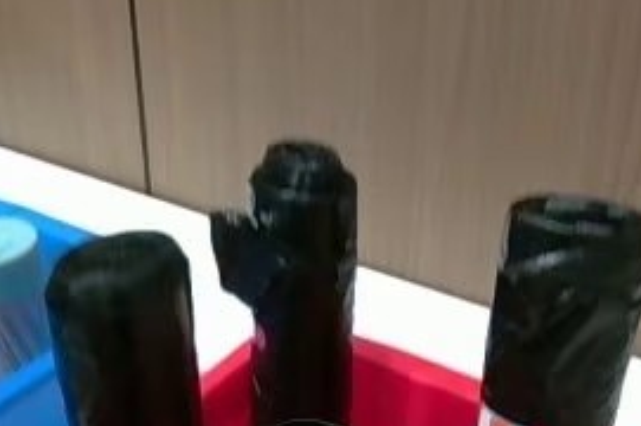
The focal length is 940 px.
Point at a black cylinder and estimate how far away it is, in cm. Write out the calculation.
Pixel: (571, 280)
Edges: (482, 387), (613, 412)
Size in the image = sqrt((613 - 482)^2 + (412 - 387)^2) = 133 px
Physical size ≈ 4.2 cm
Depth = focal length * physical size / size in the image = 940 * 4.2 / 133 = 29.7 cm
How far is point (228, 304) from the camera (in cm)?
55.6
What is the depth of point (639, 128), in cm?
45.2
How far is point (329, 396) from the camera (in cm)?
36.5
